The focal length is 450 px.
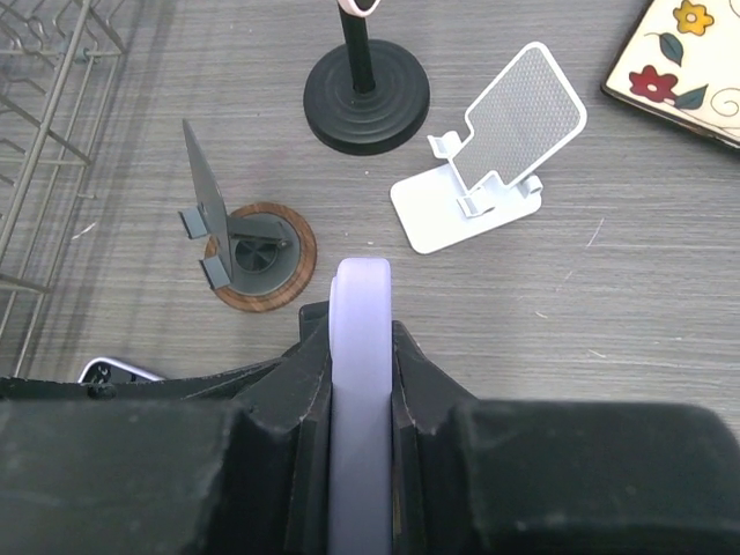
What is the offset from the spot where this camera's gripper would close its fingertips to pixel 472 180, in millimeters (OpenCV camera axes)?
(72, -84, 163)

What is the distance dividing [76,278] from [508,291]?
358 mm

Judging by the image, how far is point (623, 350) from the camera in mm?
326

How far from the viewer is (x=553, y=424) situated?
3.3cm

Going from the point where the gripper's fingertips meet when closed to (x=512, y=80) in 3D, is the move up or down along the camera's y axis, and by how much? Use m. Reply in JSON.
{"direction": "up", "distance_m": 0.139}

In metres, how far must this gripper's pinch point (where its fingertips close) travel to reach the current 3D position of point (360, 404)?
0.058

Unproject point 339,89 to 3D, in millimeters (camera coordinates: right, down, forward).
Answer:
(-28, -161, 387)

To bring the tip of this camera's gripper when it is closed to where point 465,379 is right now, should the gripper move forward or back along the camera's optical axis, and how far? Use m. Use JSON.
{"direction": "forward", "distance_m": 0.181}

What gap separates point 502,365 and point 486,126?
0.169 metres

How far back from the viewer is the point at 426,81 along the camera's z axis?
38.7 centimetres

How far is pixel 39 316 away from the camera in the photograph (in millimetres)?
376

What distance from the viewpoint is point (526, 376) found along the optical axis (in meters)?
0.327

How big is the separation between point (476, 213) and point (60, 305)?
347 millimetres

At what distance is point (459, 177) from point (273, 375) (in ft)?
0.846

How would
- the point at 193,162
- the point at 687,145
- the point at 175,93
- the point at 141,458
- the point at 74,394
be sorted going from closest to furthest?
the point at 141,458
the point at 74,394
the point at 193,162
the point at 687,145
the point at 175,93

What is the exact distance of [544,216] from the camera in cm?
35.9

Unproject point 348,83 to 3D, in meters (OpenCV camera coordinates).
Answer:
(-0.020, -0.166, 0.387)

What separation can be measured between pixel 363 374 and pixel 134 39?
1.628ft

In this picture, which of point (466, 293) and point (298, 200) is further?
point (298, 200)

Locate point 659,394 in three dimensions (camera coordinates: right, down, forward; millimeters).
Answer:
(203, 83, 316)

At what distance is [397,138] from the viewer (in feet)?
1.244

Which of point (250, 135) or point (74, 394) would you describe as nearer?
point (74, 394)

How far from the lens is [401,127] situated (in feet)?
1.236

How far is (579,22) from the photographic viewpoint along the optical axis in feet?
1.325

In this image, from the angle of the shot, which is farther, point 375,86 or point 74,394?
point 375,86

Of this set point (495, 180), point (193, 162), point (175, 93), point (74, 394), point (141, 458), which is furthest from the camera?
point (175, 93)

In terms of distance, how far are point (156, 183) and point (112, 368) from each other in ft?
0.535
